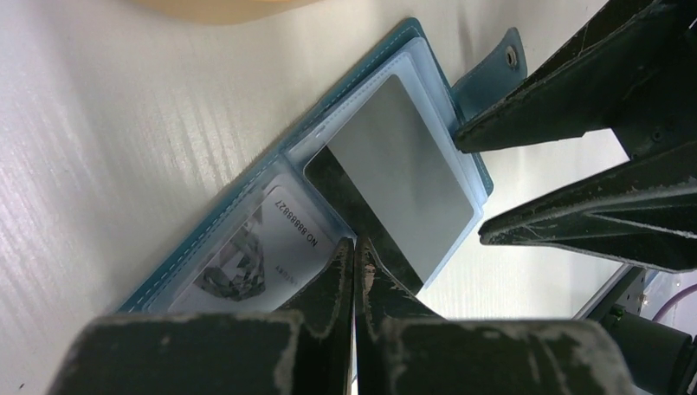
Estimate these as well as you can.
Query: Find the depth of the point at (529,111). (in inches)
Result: 5.9 in or so.
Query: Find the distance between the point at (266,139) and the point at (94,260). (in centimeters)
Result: About 6.1 cm, straight-line.
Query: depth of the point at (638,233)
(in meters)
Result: 0.141 m or so.
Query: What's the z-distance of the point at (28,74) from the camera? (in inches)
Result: Estimated at 3.6 in.
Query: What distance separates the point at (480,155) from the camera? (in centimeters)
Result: Close to 19.3 cm.
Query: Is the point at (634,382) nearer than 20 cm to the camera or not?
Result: no
